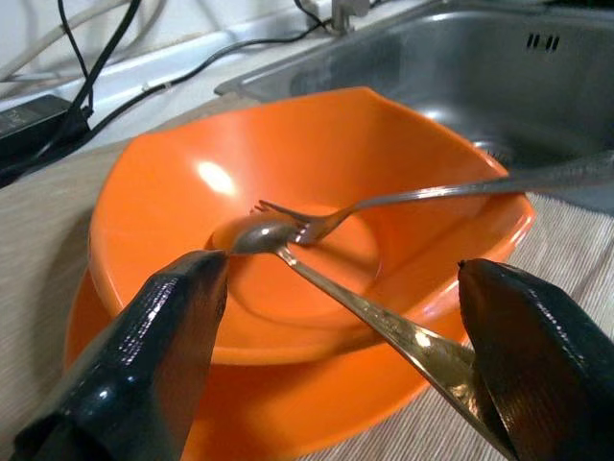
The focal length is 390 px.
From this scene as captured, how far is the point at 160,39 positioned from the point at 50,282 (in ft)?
0.994

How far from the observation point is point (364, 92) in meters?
0.238

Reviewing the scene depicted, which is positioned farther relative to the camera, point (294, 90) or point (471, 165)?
point (294, 90)

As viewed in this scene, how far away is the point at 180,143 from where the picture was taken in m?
0.225

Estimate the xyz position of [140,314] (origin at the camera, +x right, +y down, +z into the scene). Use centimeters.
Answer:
(-2.9, 1.4, 6.6)

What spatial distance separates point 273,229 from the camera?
20.9 centimetres

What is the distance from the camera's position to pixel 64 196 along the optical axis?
0.949 ft

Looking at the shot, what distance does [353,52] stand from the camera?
1.766ft

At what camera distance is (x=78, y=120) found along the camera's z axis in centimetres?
36.7

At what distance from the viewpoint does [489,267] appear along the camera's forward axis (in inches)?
3.48

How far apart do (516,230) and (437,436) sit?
85 millimetres

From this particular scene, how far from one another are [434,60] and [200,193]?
551 millimetres

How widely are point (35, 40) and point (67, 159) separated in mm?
112

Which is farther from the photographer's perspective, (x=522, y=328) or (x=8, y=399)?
(x=8, y=399)

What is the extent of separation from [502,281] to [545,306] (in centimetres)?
1.2

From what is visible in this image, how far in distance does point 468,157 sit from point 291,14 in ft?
1.442

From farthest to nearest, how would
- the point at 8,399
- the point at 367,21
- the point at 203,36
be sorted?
1. the point at 367,21
2. the point at 203,36
3. the point at 8,399

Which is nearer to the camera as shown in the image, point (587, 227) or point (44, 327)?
point (44, 327)

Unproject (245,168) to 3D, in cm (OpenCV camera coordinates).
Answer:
(-4.1, -4.0, 24.7)

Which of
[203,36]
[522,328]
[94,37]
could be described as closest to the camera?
[522,328]

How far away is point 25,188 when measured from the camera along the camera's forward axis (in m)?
0.293

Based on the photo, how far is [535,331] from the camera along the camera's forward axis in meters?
0.068

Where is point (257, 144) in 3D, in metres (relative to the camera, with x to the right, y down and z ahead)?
(-0.033, -0.056, 0.249)
